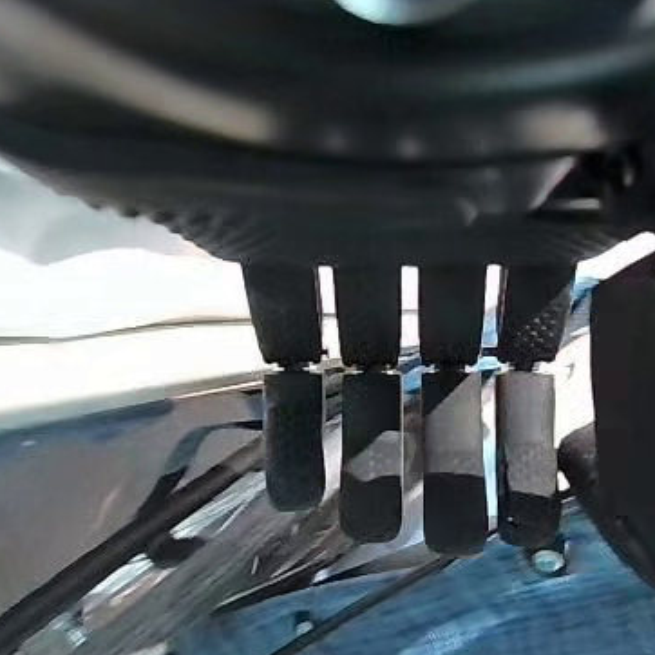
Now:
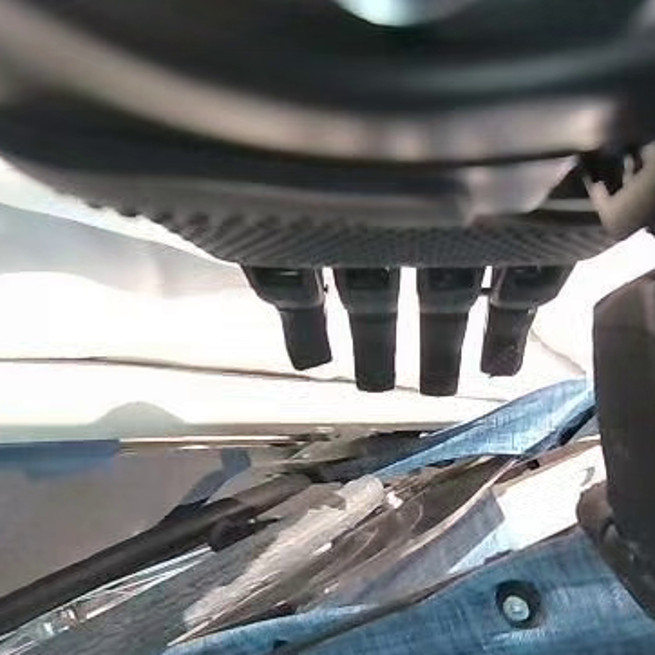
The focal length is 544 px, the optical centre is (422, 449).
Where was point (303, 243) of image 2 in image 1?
on the gripper
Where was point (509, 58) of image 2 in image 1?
on the gripper
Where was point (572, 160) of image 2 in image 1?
on the gripper
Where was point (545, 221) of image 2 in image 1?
on the gripper
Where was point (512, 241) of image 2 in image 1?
on the gripper
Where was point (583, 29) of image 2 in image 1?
on the gripper
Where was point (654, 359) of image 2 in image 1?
on the gripper
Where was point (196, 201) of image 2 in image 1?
on the gripper
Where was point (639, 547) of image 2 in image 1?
on the gripper
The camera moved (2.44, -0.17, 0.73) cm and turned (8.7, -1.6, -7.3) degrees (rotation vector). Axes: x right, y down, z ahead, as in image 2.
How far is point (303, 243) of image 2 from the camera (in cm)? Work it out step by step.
Same point in image 1: it moves with the camera, so can't triangulate
Estimated depth ~ 7.2 cm
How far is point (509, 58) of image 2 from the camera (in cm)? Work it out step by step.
Same point in image 1: it moves with the camera, so can't triangulate
Estimated depth ~ 4.7 cm
